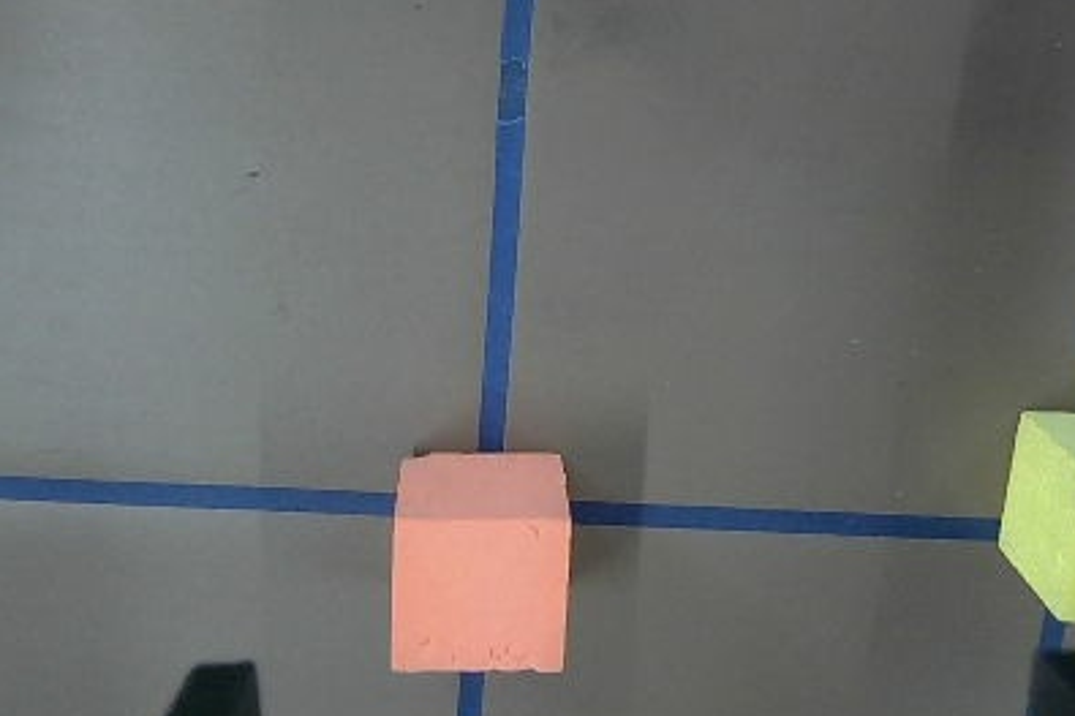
From the image, the width of the orange cube is estimated at 6.0 cm.
In this image, the depth of the orange cube is roughly 43.2 cm.
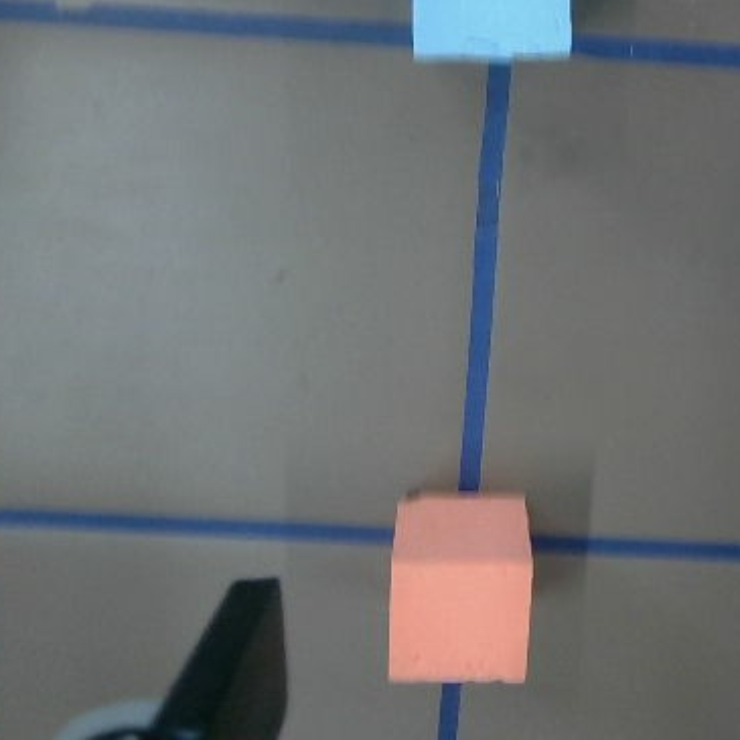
In this image, the depth of the orange cube is roughly 40.9 cm.
